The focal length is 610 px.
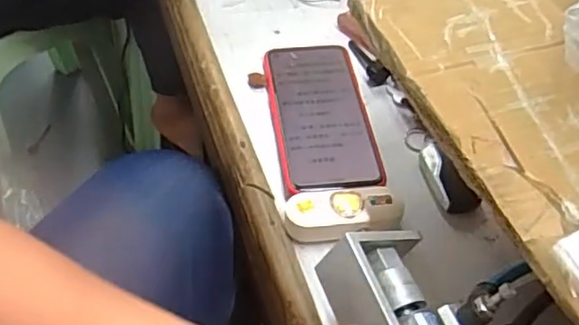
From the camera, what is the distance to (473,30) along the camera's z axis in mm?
390

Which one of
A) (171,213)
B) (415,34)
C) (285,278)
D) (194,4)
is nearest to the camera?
(415,34)

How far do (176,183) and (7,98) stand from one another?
1210 millimetres

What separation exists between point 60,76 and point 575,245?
1.424 m

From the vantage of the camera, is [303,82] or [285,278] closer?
[285,278]

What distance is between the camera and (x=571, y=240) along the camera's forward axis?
0.282 m

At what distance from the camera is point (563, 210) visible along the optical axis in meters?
0.301

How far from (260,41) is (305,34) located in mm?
43

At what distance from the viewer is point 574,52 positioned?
332 millimetres

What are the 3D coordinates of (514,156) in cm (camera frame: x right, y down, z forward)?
(12.0, -0.3, 32.5)

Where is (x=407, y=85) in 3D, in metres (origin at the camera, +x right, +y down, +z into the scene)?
(0.070, -0.045, 0.360)

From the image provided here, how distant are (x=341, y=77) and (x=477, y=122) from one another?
0.209m

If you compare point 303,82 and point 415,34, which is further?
point 303,82

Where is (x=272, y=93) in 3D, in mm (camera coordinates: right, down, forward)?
(-14, -59, 526)

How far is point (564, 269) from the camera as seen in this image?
0.906ft

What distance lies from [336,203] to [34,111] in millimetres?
1274

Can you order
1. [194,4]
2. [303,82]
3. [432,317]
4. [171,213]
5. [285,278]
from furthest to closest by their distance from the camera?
[194,4] → [303,82] → [171,213] → [285,278] → [432,317]

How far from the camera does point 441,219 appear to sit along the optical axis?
1.533ft

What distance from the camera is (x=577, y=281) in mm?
271

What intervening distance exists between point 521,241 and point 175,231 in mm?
259

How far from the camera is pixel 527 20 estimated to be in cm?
40.2

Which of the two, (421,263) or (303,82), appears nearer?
(421,263)

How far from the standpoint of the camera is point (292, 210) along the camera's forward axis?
0.430 m
